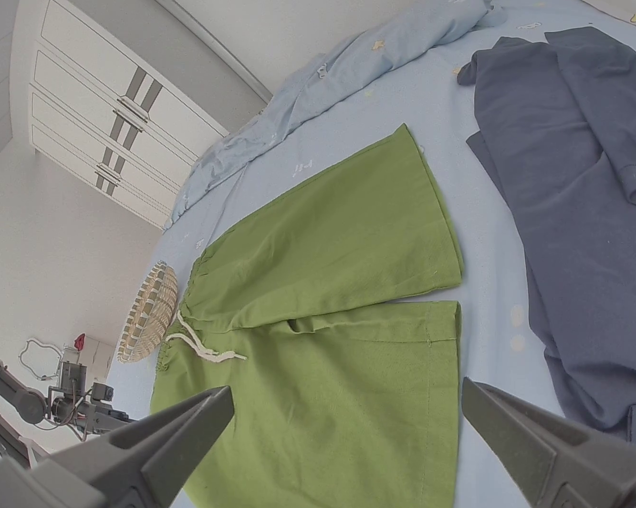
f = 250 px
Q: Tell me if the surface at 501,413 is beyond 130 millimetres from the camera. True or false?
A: False
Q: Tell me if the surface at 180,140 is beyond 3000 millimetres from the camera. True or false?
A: False
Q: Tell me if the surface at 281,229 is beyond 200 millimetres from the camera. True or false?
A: True
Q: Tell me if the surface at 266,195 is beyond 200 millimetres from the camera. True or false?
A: True
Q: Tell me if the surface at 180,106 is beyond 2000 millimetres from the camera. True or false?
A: False
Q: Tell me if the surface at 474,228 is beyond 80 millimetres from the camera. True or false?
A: True
